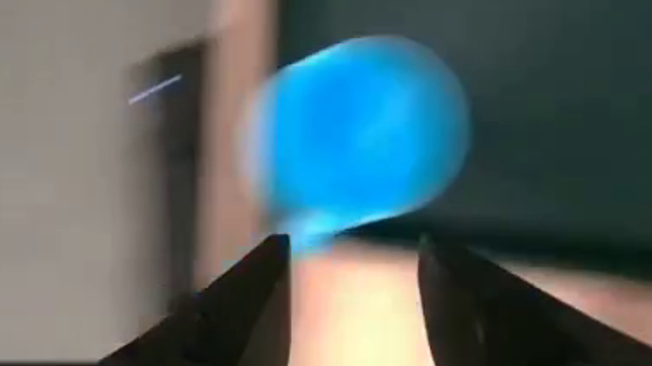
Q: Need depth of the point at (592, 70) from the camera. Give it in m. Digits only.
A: 0.320
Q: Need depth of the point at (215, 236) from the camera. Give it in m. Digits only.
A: 0.381
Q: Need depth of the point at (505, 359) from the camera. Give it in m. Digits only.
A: 0.072
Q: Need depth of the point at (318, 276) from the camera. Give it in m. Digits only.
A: 0.375
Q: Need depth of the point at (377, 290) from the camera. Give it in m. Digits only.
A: 0.368
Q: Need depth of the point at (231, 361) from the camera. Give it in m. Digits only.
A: 0.060
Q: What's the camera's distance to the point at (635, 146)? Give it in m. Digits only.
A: 0.321
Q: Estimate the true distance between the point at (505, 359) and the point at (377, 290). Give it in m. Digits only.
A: 0.299
